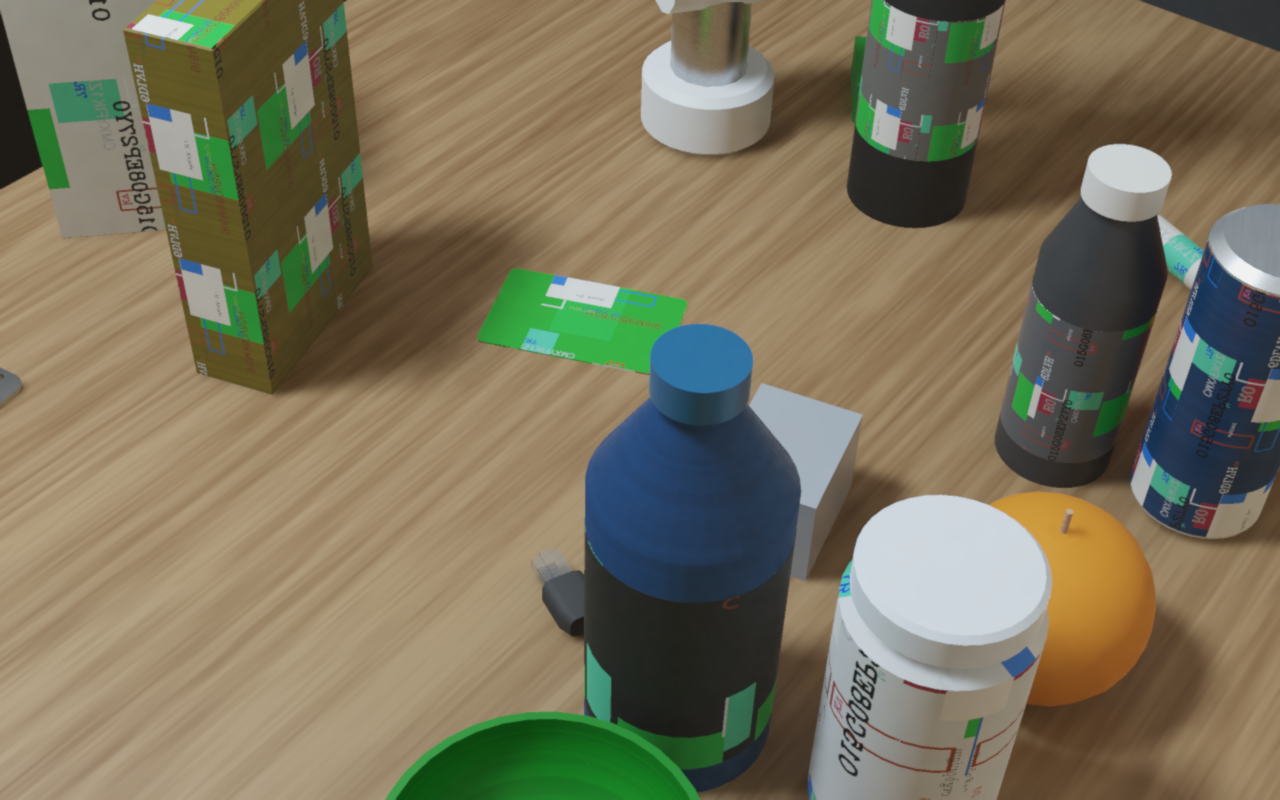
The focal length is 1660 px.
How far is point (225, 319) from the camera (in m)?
0.695
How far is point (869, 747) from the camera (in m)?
0.515
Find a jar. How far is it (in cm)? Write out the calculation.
Pixel: (930, 654)
Edge pixels: (831, 639), (1035, 673)
Apparent size = sqrt((1035 - 831)**2 + (673 - 639)**2) = 207 px
Real size ~ 6.1 cm
Depth = focal length * real size / apparent size = 1660 * 6.1 / 207 = 48.9 cm
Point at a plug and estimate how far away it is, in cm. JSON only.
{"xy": [561, 590], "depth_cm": 62.5}
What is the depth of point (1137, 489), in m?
0.678
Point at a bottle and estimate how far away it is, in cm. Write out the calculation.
Pixel: (690, 561)
Edge pixels: (584, 543), (790, 568)
Apparent size = sqrt((790 - 584)**2 + (568 - 543)**2) = 208 px
Real size ~ 6.5 cm
Depth = focal length * real size / apparent size = 1660 * 6.5 / 208 = 51.9 cm
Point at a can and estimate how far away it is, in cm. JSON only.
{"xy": [1219, 388], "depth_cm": 61.6}
